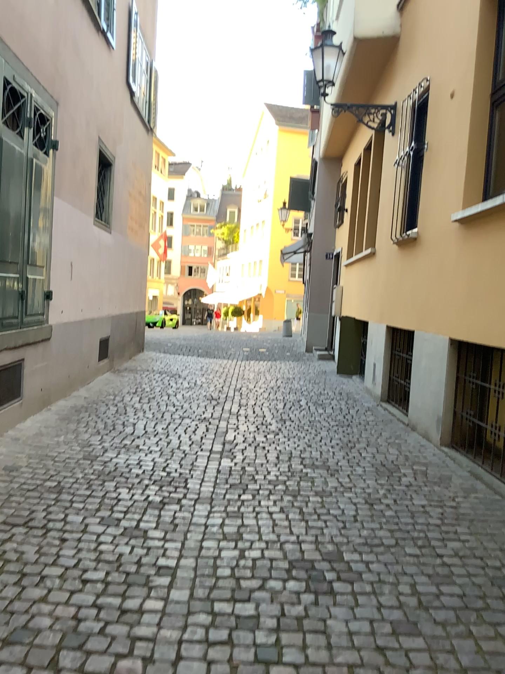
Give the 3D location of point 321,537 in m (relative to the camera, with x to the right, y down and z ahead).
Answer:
(0.38, 1.12, 3.02)

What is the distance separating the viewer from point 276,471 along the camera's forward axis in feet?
13.5

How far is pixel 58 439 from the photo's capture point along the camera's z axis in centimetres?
445

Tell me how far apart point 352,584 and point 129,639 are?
1018 millimetres

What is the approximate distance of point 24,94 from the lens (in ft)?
15.1

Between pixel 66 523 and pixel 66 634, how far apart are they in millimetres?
1015

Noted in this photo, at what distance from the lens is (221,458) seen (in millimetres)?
4367

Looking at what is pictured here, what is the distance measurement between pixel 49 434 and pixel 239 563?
8.12ft

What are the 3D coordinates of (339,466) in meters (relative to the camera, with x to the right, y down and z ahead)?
(0.67, 1.04, 4.25)

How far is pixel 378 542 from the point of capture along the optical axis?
2969 millimetres

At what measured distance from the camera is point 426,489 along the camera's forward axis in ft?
12.5

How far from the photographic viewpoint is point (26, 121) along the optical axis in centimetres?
473

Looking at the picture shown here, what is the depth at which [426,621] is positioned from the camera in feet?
7.43

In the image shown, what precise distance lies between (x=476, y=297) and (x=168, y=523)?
120 inches

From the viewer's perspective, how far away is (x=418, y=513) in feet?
11.1

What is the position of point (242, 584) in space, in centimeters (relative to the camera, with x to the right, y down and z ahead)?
(-4, 114, 250)

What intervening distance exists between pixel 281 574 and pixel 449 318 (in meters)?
3.05
